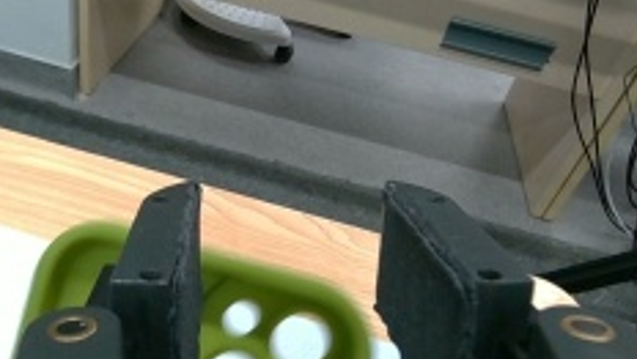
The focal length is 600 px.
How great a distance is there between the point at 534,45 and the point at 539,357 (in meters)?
1.293

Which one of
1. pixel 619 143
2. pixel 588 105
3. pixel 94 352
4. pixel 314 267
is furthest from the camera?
pixel 619 143

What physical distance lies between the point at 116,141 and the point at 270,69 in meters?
0.591

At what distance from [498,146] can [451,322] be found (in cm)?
174.2

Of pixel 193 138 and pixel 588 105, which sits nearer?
pixel 588 105

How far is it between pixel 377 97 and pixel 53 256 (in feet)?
5.625

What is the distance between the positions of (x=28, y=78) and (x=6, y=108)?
106 mm

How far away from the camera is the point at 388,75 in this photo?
194.1 centimetres

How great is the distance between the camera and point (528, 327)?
0.076m

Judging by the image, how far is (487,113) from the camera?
189.6cm

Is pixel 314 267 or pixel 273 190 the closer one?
pixel 314 267

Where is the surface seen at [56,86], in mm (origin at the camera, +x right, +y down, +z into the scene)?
(-659, -236, 1431)

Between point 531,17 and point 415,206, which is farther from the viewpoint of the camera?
point 531,17

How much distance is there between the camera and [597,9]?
3.943ft

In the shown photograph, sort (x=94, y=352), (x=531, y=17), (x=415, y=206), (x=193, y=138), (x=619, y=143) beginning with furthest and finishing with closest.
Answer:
(x=619, y=143) > (x=193, y=138) > (x=531, y=17) > (x=415, y=206) > (x=94, y=352)

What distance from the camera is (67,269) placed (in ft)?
0.481

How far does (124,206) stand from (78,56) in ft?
3.940

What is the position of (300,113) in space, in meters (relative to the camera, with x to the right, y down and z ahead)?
(-0.054, -0.180, 1.646)

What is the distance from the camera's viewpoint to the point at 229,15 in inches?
68.58

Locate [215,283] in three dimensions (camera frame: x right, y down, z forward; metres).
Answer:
(-0.025, 0.025, 0.139)

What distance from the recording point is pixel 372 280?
1.093ft

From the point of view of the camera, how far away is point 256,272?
0.139m

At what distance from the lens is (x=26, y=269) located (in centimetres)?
25.6
